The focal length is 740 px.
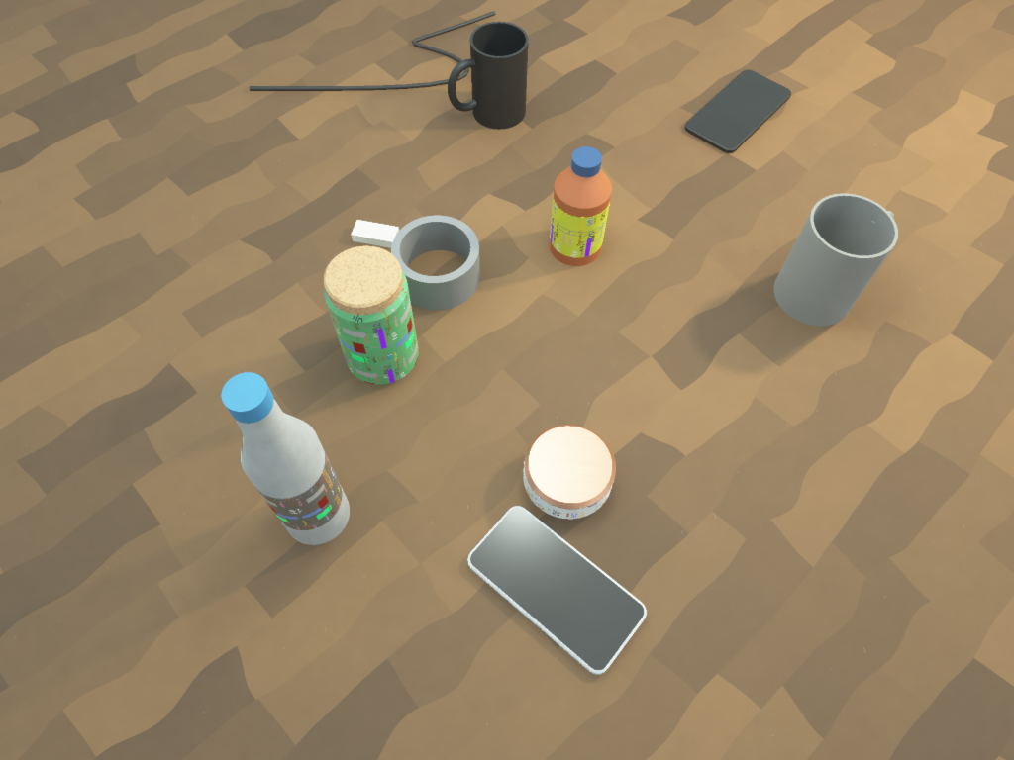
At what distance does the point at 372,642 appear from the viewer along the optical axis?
636mm

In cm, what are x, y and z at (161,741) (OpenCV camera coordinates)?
(-27.6, 29.0, 59.6)

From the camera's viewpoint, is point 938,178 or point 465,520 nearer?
point 465,520

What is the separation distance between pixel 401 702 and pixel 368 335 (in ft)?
1.038

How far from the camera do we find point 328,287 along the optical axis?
0.658 metres

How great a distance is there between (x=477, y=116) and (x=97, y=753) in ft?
2.591

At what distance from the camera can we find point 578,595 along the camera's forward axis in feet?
2.132

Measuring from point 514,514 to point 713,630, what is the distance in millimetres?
200

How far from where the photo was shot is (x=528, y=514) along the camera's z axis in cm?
68.7

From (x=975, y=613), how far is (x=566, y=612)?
360 mm

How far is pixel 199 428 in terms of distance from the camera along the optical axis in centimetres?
73.8

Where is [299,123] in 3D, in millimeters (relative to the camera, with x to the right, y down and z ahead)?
(-268, -333, 962)

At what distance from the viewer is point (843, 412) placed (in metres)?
0.754

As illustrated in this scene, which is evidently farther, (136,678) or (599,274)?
(599,274)

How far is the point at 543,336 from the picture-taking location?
797mm

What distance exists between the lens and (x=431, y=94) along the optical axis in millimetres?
993

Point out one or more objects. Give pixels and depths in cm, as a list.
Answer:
- block (373, 234): 85.3 cm

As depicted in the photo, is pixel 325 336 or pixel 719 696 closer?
pixel 719 696
